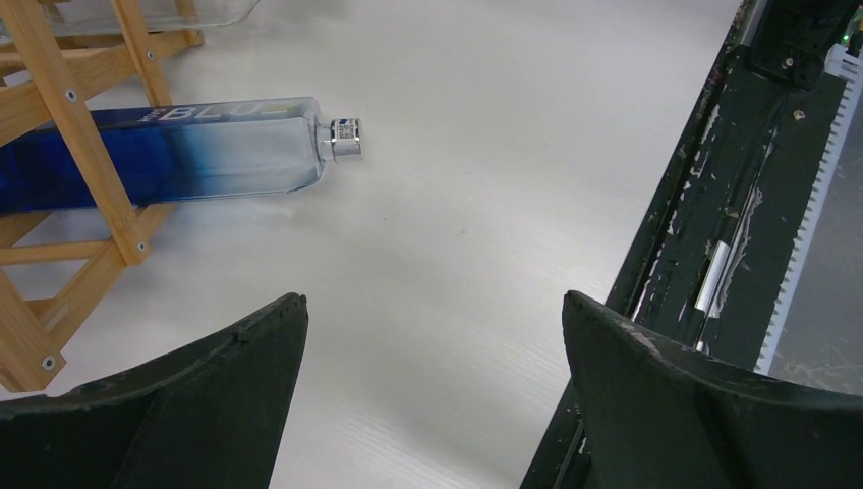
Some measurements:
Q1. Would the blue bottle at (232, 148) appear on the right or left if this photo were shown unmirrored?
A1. left

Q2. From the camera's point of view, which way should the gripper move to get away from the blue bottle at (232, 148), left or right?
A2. right

